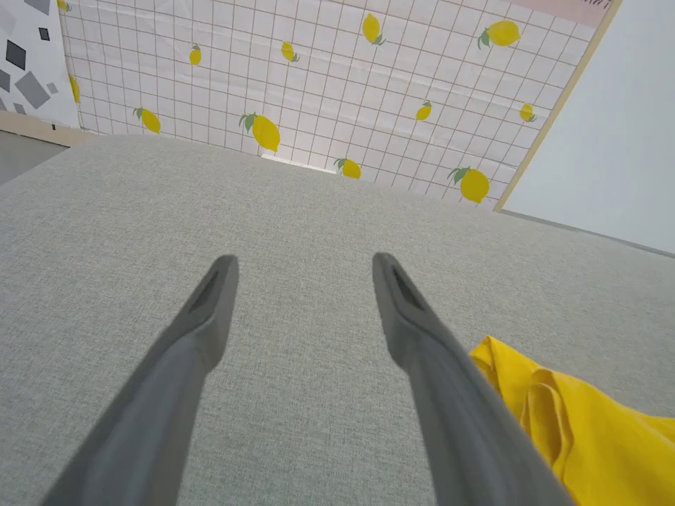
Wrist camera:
How much distance separates the camera from the lemon-printed grid panel near (336,84) (centimeters)? Number only. -> 83.0
Depth of the spot at pixel (294,22) from the viewer (centimeters)? Number only. -> 74.9
How far into the scene is the spot at pixel (477,218), counting from the camera (centimeters)? Number only. -> 44.9
Compute the norm of the vector from the lemon-printed grid panel near (336,84) to the spot at pixel (221,396). Answer in centimeters. Number only. -> 81.2
